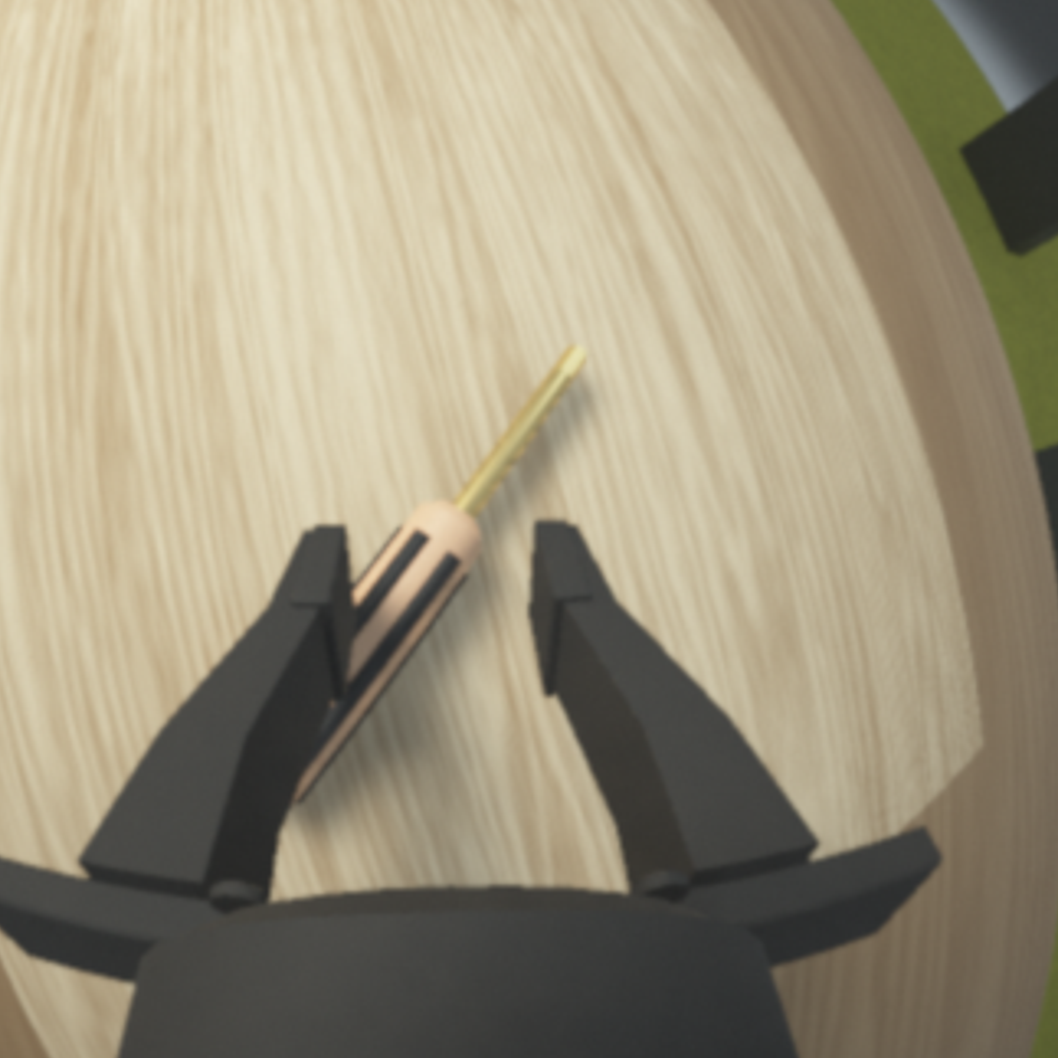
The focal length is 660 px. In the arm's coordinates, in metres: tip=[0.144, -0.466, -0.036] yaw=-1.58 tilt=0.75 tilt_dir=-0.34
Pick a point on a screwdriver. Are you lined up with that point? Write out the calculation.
Screwdriver: at (424, 574)
Spot straight below the gripper: (421, 578)
Offset right in the picture ≈ 0.000 m
Offset up in the picture ≈ 0.001 m
Picture right, in the arm's axes = (cos(yaw), sin(yaw)) = (cos(-1.58), sin(-1.58)) = (-0.009, -1.000)
Picture up, in the arm's axes = (-sin(yaw), cos(yaw)) = (1.000, -0.009)
Move = offset right × picture right + offset up × picture up = 0.000 × (-0.009, -1.000) + 0.001 × (1.000, -0.009) = (0.001, 0.000) m
New position = tip + move = (0.144, -0.466) + (0.001, 0.000) = (0.145, -0.466) m
Length of the move = √(0.001² + 0.000²) = 0.001 m
Lined up (within 0.02 m)? 0.001 < 0.02, so yes
